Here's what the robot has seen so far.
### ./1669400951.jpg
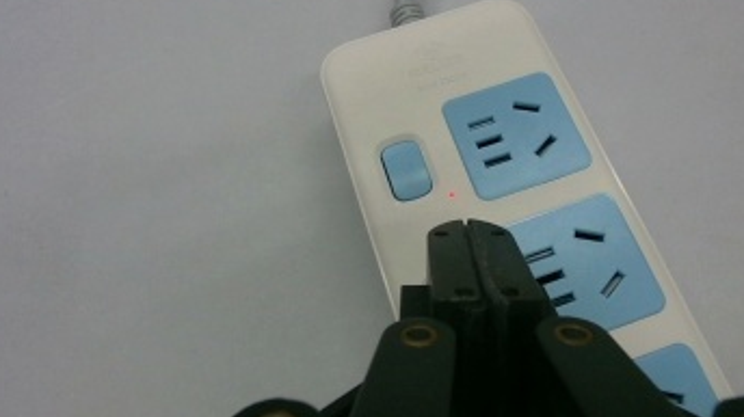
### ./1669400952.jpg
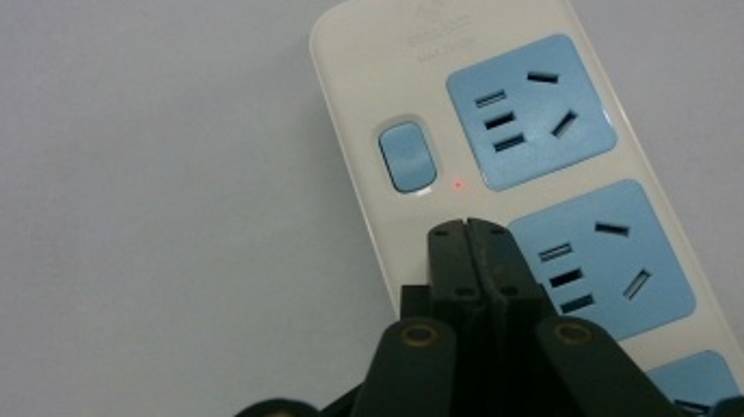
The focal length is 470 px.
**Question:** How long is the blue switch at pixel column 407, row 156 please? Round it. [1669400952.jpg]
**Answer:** Maybe 2 centimeters.

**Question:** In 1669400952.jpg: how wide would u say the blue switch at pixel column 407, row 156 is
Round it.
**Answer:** Approximately 1 centimeter.

